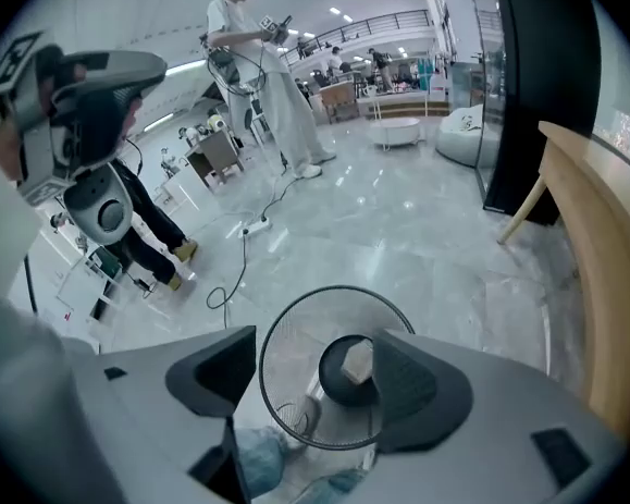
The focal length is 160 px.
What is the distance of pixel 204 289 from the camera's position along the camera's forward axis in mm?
809

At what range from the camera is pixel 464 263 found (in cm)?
46.4

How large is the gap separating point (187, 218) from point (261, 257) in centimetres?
191.6

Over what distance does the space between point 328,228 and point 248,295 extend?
0.485m

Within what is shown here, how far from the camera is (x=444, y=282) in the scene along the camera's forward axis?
1.492 ft

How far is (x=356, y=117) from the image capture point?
109.16 inches

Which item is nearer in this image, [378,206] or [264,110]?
[378,206]

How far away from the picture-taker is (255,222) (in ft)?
3.564

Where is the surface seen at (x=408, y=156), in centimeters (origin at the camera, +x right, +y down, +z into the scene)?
(71.4, -73.2, 106.0)

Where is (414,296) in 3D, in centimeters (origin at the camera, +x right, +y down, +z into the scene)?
(31.2, 14.0, 46.6)

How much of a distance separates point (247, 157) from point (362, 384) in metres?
4.148

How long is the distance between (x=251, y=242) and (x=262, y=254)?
16.2 cm

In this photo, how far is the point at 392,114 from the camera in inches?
85.24

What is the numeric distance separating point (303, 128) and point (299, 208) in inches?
28.17

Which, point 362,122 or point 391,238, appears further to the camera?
point 362,122

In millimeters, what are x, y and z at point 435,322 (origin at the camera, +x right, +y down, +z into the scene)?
(350, 205, 394)

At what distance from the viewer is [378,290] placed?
0.523 meters

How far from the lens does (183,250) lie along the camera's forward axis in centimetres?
107.0

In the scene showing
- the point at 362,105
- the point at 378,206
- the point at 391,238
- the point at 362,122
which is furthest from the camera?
the point at 362,105

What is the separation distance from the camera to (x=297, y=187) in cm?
123.0

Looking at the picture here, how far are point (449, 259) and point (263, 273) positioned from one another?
2.499 ft

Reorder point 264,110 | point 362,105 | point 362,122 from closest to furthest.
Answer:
point 264,110
point 362,122
point 362,105

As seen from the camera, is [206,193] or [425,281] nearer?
[425,281]
